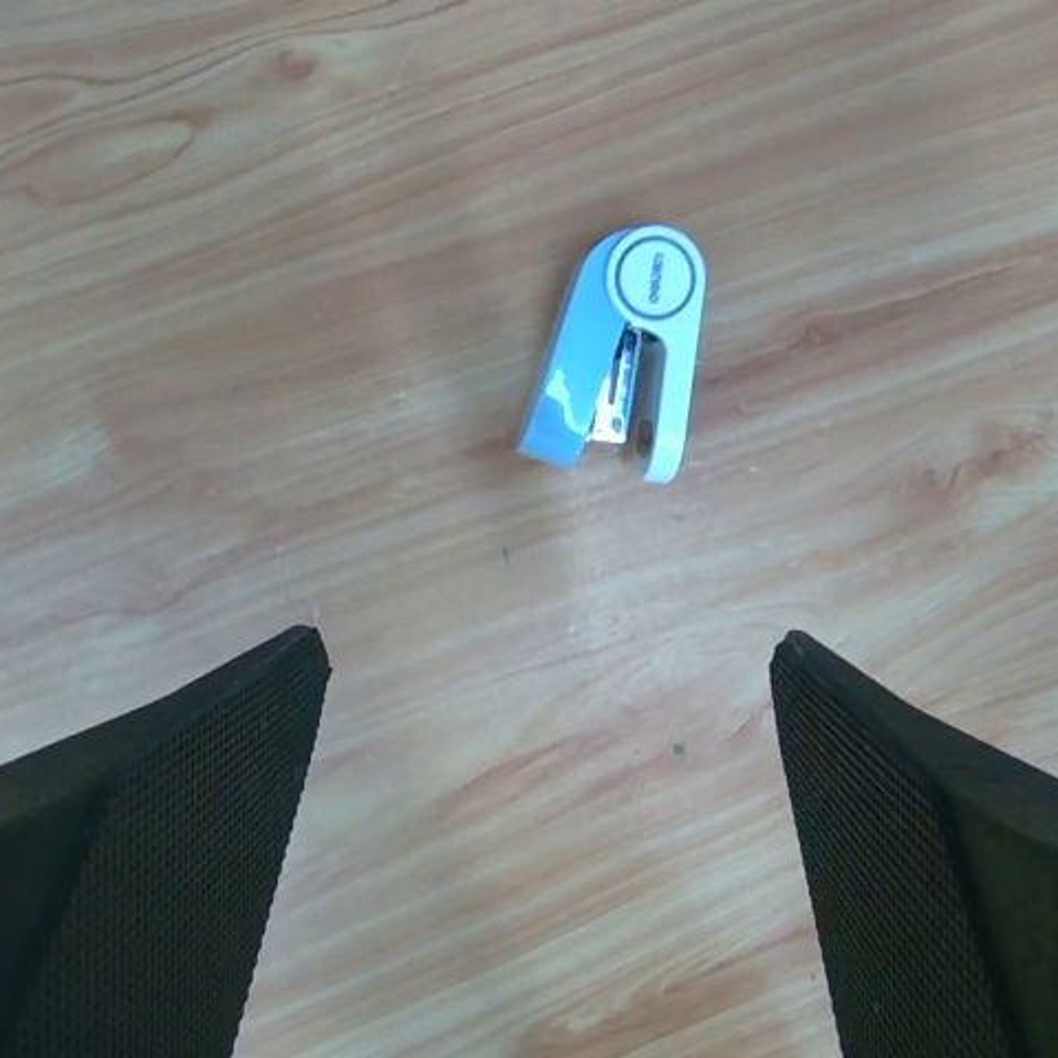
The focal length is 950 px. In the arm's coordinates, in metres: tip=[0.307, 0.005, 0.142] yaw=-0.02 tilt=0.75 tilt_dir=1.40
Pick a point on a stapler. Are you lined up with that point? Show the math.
Stapler: pixel (613, 395)
Spot straight below the gripper: (500, 534)
Error right in the picture ≈ 0.028 m
Error up in the picture ≈ 0.040 m
Picture right, in the arm's axes = (cos(yaw), sin(yaw)) = (cos(-0.02), sin(-0.02)) = (1.000, -0.020)
Picture up, in the arm's axes = (-sin(yaw), cos(yaw)) = (0.020, 1.000)
Move = error right × picture right + error up × picture up = 0.028 × (1.000, -0.020) + 0.040 × (0.020, 1.000) = (0.029, 0.039) m
New position = tip + move = (0.307, 0.005) + (0.029, 0.039) = (0.336, 0.044) m
Distance to move = √(0.029² + 0.039²) = 0.049 m
Lined up (within 0.02 m)? 0.049 ≥ 0.02, so no
